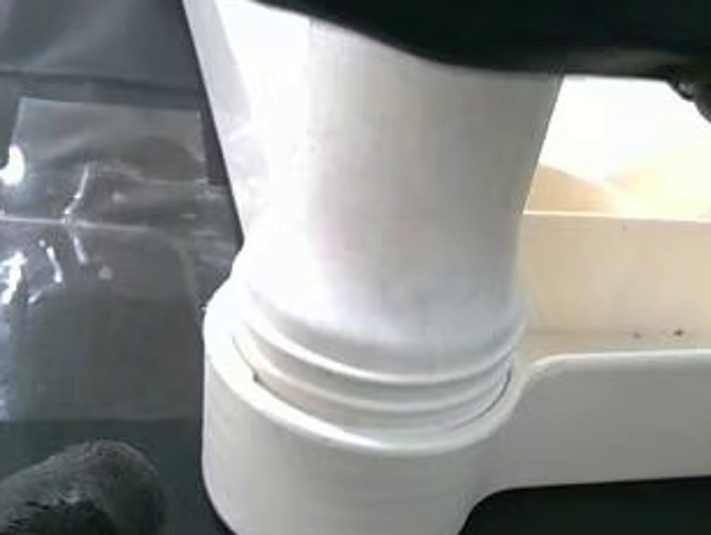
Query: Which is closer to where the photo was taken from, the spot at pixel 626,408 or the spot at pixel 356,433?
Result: the spot at pixel 356,433
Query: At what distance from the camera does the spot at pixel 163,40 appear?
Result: 0.347m
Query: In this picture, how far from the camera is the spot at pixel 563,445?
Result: 0.170m
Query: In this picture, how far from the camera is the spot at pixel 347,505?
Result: 0.146m
